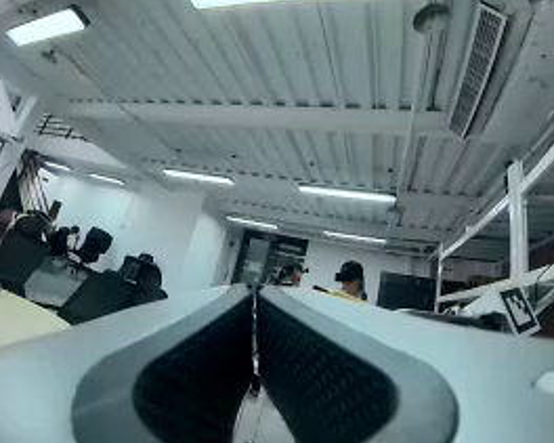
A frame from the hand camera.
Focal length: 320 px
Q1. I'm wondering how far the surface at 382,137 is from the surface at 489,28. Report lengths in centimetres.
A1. 183

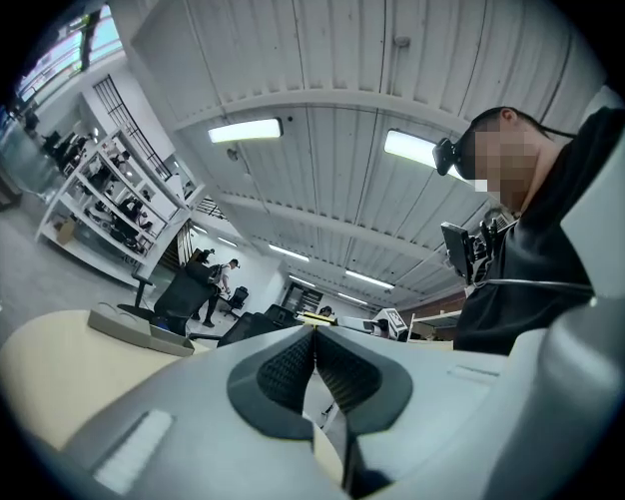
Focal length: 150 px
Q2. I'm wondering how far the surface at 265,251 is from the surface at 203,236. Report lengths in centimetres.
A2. 301

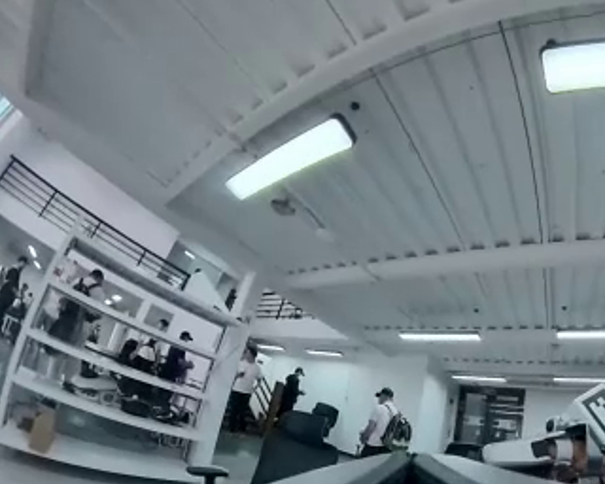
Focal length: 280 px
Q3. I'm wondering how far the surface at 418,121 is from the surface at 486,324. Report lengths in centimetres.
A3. 331

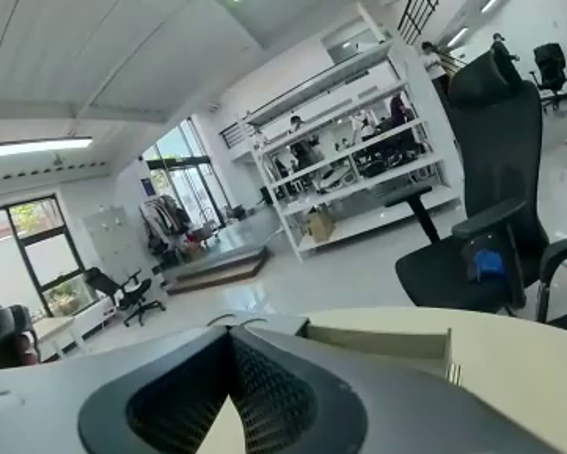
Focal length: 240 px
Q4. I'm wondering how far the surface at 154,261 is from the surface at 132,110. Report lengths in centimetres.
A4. 314

